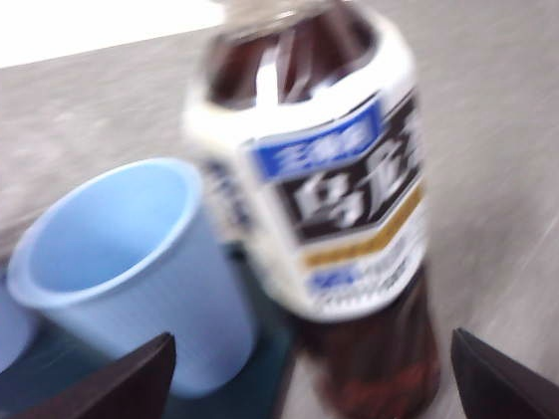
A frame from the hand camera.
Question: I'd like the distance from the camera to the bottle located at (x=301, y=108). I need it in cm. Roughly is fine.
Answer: 10

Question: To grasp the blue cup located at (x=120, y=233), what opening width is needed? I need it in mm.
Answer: 114

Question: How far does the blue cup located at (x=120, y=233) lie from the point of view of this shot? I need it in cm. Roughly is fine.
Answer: 24

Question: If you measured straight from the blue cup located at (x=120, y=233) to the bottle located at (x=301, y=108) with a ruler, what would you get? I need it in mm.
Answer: 171

